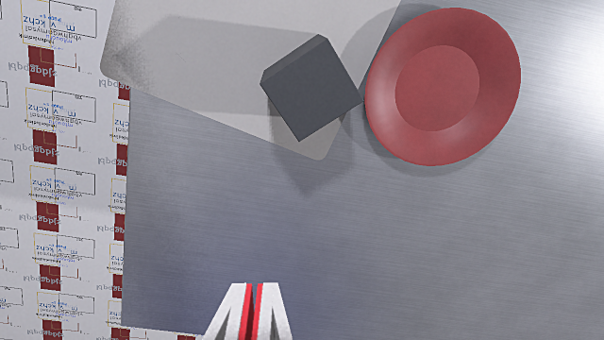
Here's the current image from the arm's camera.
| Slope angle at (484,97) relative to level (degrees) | 26 |
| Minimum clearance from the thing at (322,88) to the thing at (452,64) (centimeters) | 1.5 |
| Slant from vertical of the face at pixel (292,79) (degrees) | 90 |
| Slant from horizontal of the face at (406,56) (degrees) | 25 |
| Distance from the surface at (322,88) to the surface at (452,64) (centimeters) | 16.6 |
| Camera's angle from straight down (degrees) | 22 |
